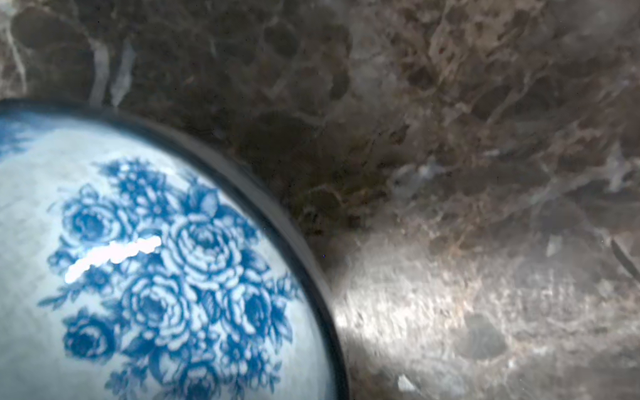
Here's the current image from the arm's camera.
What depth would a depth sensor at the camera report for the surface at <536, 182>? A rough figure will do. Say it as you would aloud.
one hundred nineteen millimetres
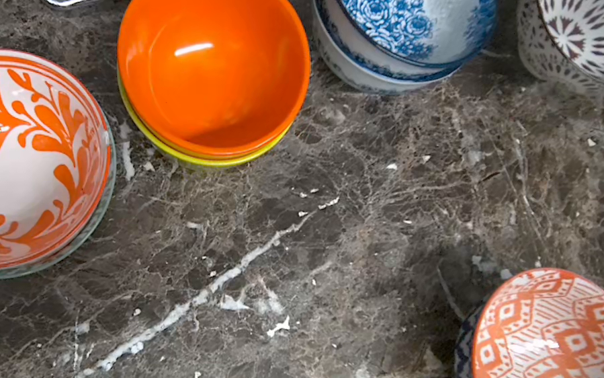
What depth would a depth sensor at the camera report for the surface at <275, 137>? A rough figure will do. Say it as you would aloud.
two hundred sixty-three millimetres
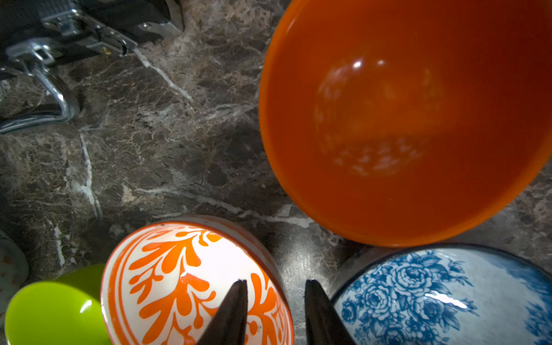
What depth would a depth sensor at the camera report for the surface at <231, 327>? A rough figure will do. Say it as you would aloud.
sixty-six millimetres
